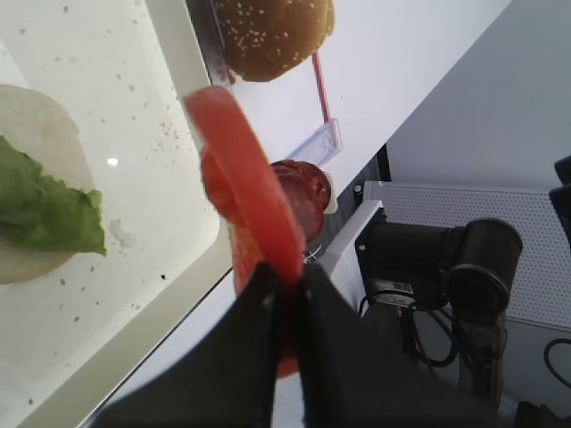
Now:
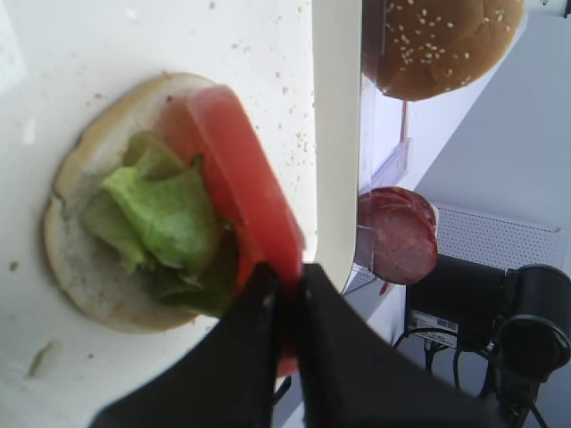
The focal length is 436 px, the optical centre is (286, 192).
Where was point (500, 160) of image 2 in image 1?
[514, 131]
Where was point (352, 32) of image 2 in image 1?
[187, 32]
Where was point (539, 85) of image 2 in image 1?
[539, 48]
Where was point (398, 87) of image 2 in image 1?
[249, 72]
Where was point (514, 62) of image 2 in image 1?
[510, 31]
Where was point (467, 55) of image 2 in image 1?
[286, 34]
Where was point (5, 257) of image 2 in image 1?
out of view
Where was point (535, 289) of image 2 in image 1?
[475, 241]
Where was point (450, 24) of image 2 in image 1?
[261, 11]
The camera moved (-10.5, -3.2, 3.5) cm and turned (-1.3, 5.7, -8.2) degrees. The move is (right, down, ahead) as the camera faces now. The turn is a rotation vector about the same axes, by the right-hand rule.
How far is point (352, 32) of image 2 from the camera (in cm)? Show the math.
Match in image 1: (187, 32)
Lens distortion: small
Without the rotation = (187, 32) rotated by (1.3, -5.7, 8.2) degrees = (165, 0)
Parallax in x = 165 - 352 = -187 px
Pixels from centre = 165 - 286 = -121 px
Depth = (focal length × move right - pixels from centre × move ahead) / parallax = (436 × (-10.5) - (-121) × 3.5) / (-187) = (-4578 - (-423.5)) / (-187) = -4154.5 / (-187) = 22.2 cm
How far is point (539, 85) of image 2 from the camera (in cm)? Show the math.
Match in image 1: (539, 48)
Lens distortion: small
Without the rotation = (539, 48) rotated by (1.3, -5.7, 8.2) degrees = (503, 78)
Parallax in x = 503 - 539 = -36 px
Pixels from centre = 503 - 286 = 217 px
Depth = (focal length × move right - pixels from centre × move ahead) / parallax = (436 × (-10.5) - 217 × 3.5) / (-36) = (-4578 - 759.5) / (-36) = -5337.5 / (-36) = 148.3 cm
